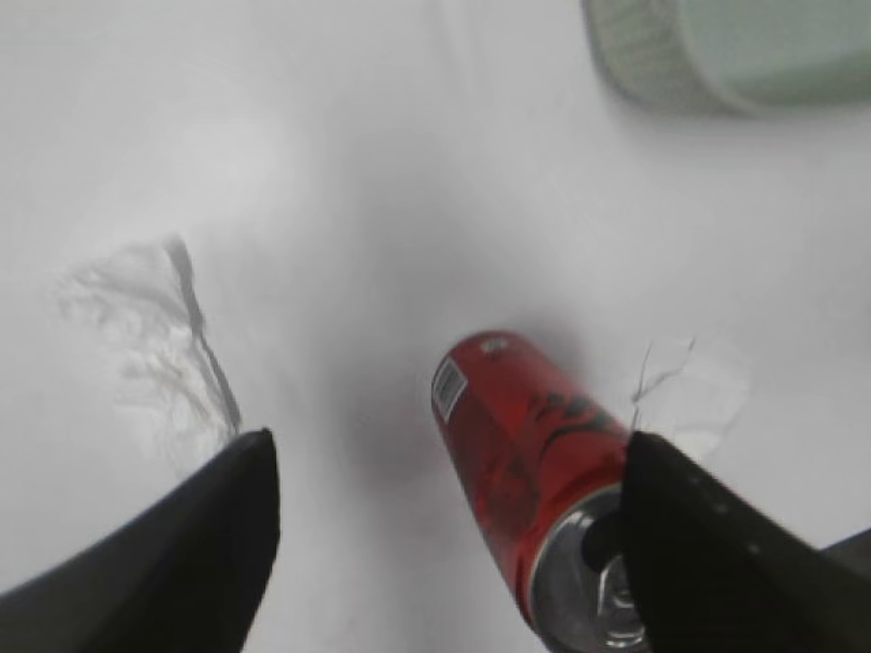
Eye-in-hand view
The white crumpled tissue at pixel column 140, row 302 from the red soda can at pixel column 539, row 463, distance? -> 6.3 in
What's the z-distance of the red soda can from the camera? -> 7.4 in
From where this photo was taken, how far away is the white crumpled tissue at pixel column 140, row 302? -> 9.9 in
